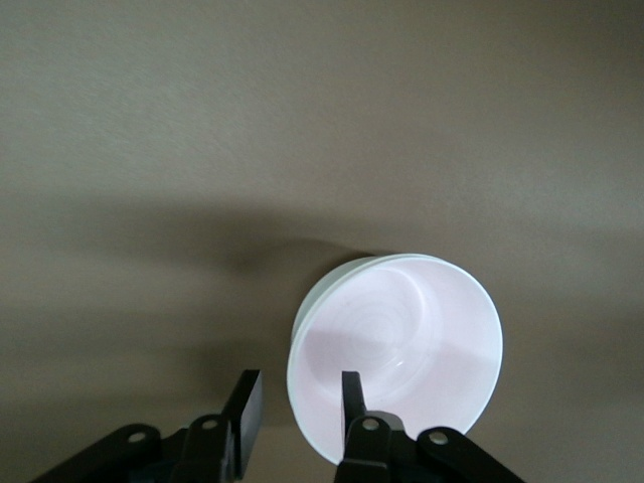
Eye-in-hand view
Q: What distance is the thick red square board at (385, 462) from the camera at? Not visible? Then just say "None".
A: None
Q: Estimate how far from the lens point (20, 92) is.
A: Approximately 17.7 cm.
Q: Depth reading at point (247, 108)?
A: 20.5 cm from the camera.
